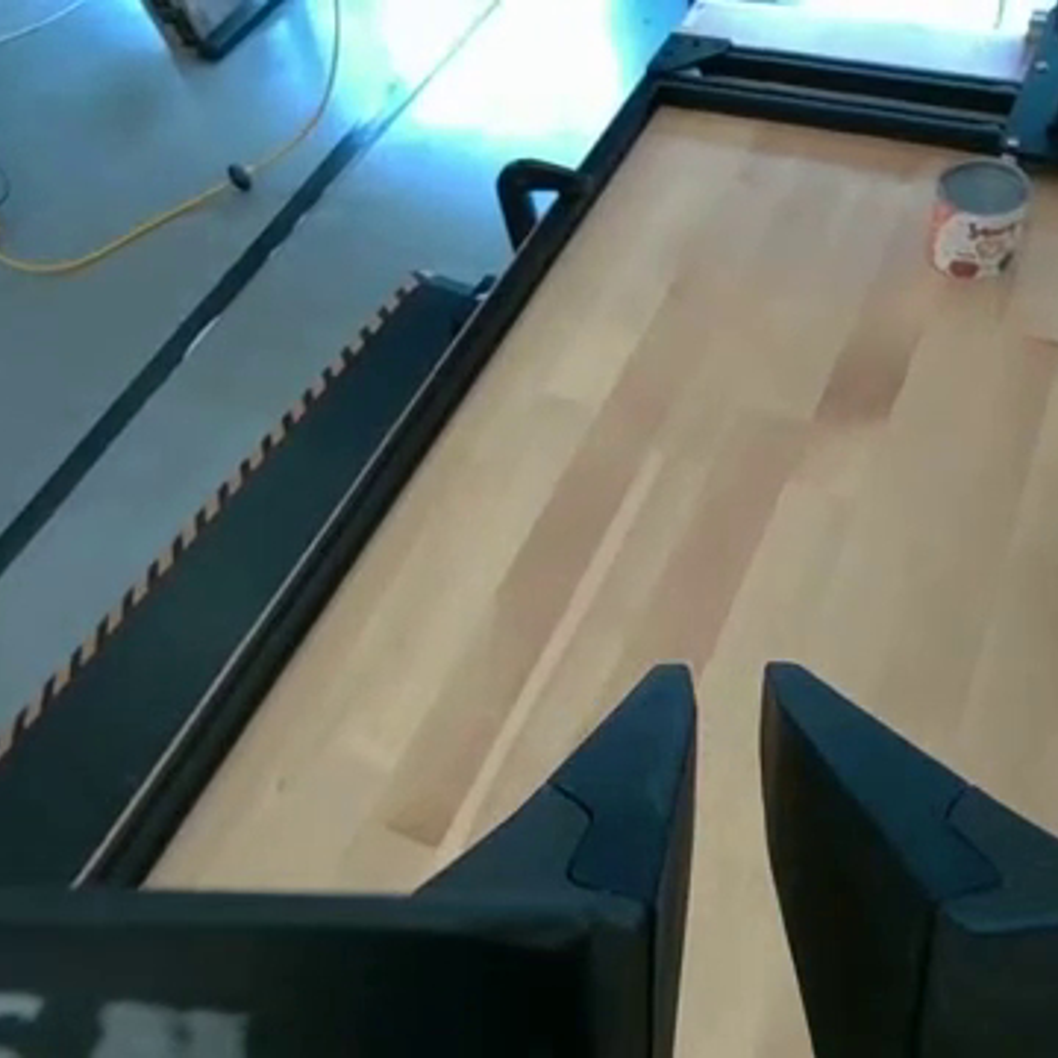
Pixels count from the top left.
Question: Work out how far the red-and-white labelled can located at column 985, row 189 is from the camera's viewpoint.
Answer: 0.665m.

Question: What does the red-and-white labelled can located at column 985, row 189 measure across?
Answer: 0.061m.

